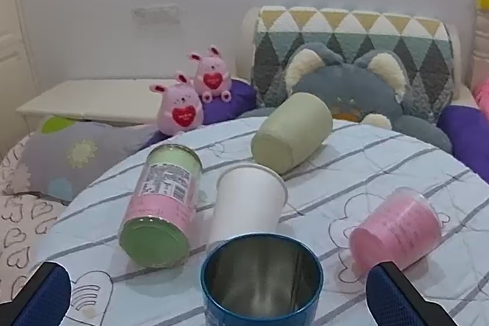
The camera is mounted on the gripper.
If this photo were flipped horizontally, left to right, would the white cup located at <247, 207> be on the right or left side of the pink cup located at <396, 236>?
Right.
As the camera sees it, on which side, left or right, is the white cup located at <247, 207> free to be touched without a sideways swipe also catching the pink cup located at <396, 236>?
Left.
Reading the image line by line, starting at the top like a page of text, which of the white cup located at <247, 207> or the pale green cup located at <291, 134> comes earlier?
The pale green cup.
